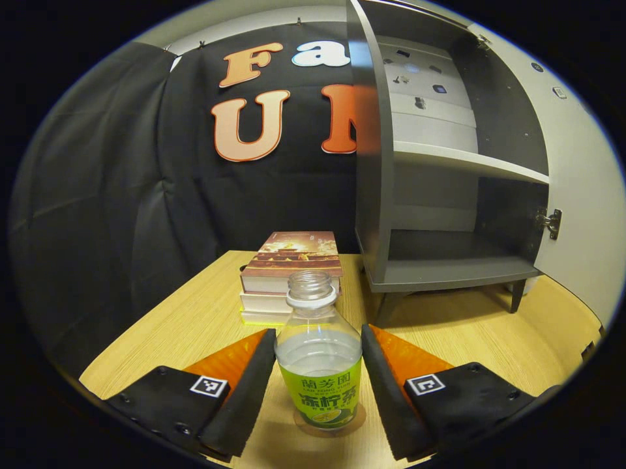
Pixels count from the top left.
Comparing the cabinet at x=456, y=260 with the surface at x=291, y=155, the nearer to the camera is the cabinet at x=456, y=260.
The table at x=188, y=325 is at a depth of 33 centimetres.
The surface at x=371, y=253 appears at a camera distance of 31 centimetres.
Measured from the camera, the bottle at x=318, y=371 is 10 centimetres away.
